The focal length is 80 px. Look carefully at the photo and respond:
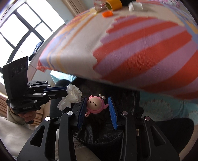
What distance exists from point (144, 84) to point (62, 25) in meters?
1.852

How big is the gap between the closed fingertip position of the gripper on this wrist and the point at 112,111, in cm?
4.6

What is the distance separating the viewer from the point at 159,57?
0.065 metres

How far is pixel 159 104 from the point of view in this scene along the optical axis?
0.233m

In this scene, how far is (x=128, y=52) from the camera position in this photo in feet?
0.280

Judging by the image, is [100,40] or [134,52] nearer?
[134,52]

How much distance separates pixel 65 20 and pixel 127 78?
1.926 meters

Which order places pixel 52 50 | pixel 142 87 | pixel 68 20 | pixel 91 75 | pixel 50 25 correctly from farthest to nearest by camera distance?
pixel 50 25, pixel 68 20, pixel 52 50, pixel 91 75, pixel 142 87

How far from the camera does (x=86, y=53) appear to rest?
0.122 meters

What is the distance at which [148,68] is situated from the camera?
7.4 cm

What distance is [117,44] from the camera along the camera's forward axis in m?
0.100

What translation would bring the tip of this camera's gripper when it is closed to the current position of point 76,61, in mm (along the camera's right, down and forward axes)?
(-46, -75, 13)

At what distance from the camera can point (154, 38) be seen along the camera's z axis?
76 mm

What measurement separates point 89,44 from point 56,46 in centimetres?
17.7

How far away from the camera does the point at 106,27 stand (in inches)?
5.32

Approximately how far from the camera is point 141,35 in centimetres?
8.7

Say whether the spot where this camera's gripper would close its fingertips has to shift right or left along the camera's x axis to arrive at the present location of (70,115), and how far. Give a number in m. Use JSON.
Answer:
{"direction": "left", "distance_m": 0.031}

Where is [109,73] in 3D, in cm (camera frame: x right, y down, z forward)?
(1.8, -1.2, 11.9)

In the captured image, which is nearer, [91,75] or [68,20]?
[91,75]

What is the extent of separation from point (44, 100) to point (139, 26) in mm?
228

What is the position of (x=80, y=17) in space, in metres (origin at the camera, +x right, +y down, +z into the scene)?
(-0.117, -0.404, 0.346)

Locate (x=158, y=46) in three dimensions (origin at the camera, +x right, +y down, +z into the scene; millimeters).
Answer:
(77, -44, 69)

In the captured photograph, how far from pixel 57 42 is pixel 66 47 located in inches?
5.00

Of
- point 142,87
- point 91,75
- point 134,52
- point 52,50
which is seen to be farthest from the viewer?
point 52,50

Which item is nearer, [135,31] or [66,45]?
[135,31]

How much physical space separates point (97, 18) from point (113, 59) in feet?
0.679

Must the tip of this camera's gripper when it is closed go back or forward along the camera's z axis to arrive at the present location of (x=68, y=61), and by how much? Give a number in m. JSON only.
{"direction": "forward", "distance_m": 0.028}
